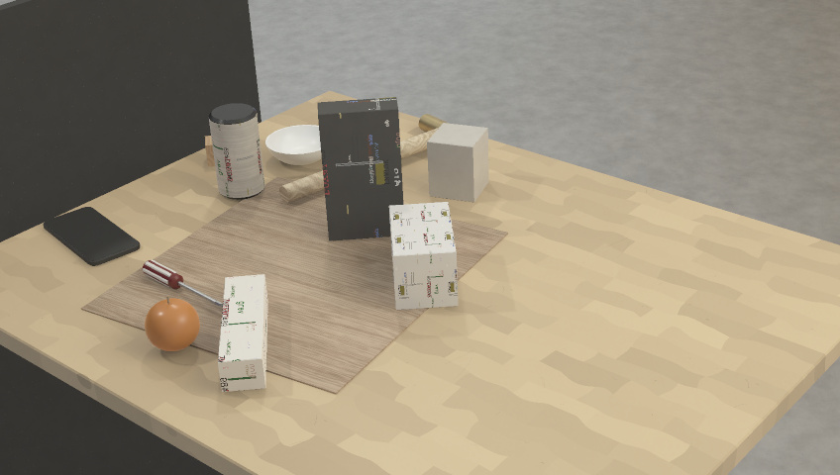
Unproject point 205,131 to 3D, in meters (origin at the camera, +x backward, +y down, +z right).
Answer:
(-2.218, -0.184, -0.371)

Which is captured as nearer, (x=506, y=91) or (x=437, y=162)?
(x=437, y=162)

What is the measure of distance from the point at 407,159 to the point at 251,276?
438mm

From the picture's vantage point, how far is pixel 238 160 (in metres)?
1.77

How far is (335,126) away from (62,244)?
0.41 metres

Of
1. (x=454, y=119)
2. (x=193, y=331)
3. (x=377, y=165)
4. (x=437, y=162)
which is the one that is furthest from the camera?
(x=454, y=119)

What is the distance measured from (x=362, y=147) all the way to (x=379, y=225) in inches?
4.48

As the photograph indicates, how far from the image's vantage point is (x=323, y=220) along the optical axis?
1736mm

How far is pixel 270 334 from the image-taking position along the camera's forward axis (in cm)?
149.2

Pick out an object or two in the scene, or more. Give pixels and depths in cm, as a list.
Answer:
- bowl (295, 144): 193.9 cm

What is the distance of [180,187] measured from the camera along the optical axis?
6.059 feet

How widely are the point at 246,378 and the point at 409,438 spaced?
0.20m

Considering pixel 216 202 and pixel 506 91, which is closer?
pixel 216 202

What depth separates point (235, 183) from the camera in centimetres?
178.3

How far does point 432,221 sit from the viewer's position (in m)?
1.56

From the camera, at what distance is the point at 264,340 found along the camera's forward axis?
4.745 ft

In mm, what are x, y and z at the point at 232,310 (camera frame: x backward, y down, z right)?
(-1467, 83, -215)

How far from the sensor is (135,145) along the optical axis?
2107 millimetres
